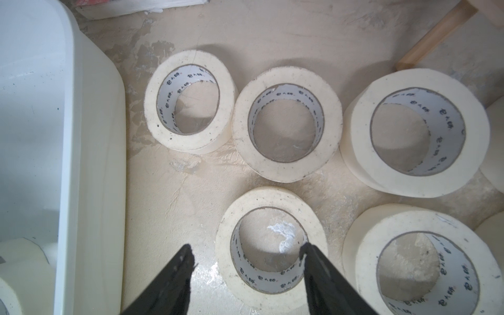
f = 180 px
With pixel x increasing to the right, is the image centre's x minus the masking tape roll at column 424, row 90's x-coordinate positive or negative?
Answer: Negative
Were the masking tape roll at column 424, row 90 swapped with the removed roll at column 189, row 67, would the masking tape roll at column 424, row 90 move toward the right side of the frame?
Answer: No
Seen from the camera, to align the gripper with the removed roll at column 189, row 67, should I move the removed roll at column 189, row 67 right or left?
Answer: Right
